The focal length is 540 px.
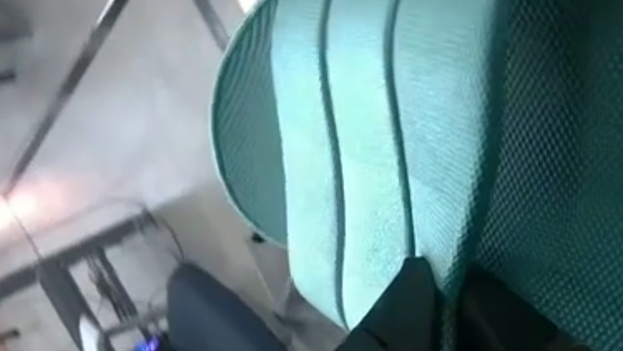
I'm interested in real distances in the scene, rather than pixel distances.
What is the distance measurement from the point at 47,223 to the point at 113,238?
1.479 metres

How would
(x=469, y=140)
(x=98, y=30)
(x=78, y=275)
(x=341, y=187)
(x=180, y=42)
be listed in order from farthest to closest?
(x=78, y=275) > (x=98, y=30) > (x=180, y=42) > (x=341, y=187) > (x=469, y=140)

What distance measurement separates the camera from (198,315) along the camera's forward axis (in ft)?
5.728

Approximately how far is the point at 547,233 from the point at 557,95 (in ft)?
0.094

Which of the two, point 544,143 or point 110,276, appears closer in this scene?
point 544,143

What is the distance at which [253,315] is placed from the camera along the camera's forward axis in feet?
5.401

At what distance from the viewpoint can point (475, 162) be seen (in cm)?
8.5

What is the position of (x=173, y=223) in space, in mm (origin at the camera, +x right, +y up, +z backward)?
(-664, -241, -2794)

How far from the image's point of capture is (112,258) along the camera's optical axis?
3.061 m

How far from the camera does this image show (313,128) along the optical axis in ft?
0.396

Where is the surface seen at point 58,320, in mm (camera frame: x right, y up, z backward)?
(-1164, -681, -2714)

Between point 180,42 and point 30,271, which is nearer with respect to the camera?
point 180,42

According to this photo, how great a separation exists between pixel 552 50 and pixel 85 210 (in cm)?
374.1

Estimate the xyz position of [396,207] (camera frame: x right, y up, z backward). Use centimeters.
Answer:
(1.7, -0.6, -10.5)

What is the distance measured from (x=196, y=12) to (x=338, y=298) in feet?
6.572

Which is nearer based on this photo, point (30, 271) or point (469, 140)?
point (469, 140)

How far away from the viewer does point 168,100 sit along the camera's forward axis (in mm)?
2391

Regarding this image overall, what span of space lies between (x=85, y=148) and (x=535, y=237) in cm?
334.8

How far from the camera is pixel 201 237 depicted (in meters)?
2.645

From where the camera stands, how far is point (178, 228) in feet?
9.117

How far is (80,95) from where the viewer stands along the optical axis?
9.741 feet

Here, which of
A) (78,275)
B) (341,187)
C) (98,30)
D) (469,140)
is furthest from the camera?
(78,275)
